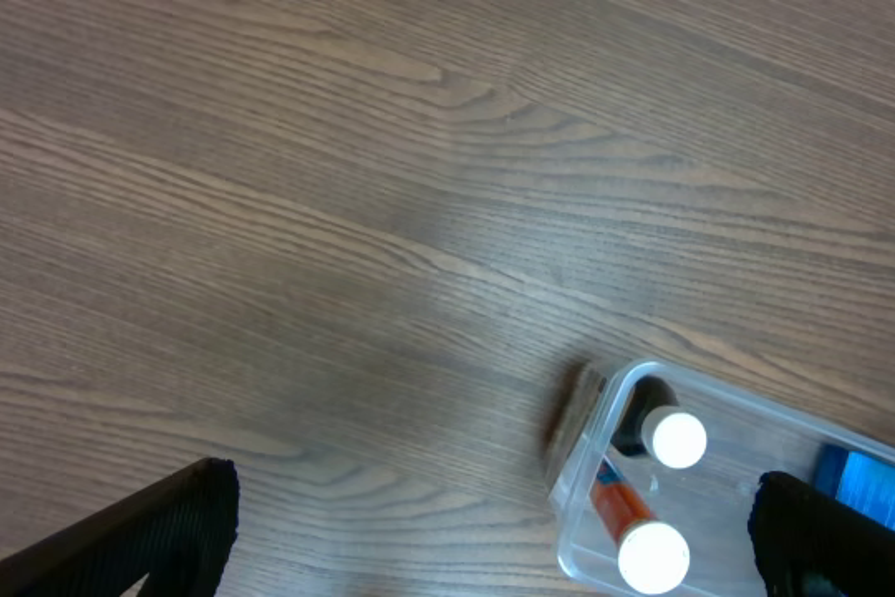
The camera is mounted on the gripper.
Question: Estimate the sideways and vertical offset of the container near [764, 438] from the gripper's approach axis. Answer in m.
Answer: right 0.207 metres, down 0.202 metres

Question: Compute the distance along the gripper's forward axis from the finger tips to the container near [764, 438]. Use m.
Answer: roughly 0.250 metres

